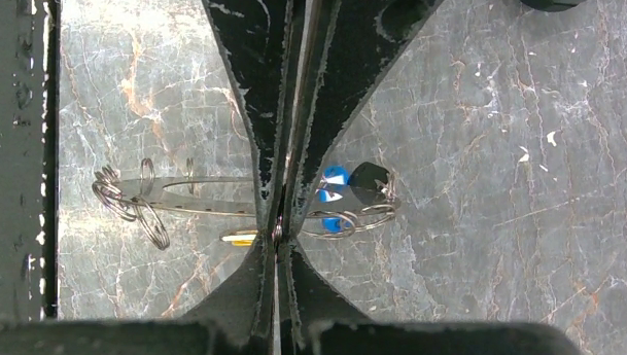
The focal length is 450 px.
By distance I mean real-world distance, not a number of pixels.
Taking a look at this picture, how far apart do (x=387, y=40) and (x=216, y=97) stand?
23.2 centimetres

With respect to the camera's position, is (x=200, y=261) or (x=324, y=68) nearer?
(x=324, y=68)

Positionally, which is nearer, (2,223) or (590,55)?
(2,223)

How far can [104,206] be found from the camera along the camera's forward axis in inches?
11.47

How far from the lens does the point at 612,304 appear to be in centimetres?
36.5

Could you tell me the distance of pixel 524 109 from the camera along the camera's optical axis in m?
0.336

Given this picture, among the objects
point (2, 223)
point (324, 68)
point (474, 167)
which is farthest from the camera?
point (474, 167)

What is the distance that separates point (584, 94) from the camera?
0.343 m

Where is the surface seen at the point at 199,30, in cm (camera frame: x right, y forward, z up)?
(-7.6, 29.2, 9.7)

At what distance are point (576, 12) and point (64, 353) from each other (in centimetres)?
39.2

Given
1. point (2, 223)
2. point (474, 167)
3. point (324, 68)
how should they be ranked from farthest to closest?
1. point (474, 167)
2. point (2, 223)
3. point (324, 68)

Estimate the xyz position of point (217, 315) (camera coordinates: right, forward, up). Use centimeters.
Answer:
(-1.7, 7.8, -2.5)

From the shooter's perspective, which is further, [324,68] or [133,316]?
[133,316]

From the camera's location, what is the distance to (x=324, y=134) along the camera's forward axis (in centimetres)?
10.2

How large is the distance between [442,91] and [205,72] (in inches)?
6.54

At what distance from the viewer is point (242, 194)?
307 mm

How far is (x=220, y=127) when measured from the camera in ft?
0.984

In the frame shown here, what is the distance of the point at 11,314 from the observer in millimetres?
286

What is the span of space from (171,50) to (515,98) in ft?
0.804

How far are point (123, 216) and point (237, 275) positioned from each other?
0.222m

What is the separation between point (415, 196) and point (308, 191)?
0.727 feet

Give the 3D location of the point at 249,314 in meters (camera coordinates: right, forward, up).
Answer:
(-0.012, 0.079, -0.025)

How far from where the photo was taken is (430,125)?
32.5 cm
